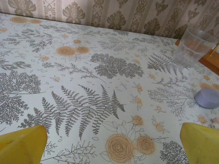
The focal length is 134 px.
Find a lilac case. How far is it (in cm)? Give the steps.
Location: (207, 98)
Edge pixels: (206, 88), (206, 108)
Span in the image = 108 − 88 = 20 px
Real span ≈ 4.4 cm
Depth = focal length × real span ÷ span in the image = 134 × 4.4 ÷ 20 = 29.5 cm
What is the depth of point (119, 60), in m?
0.337
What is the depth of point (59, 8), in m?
0.397
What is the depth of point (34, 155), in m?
0.079
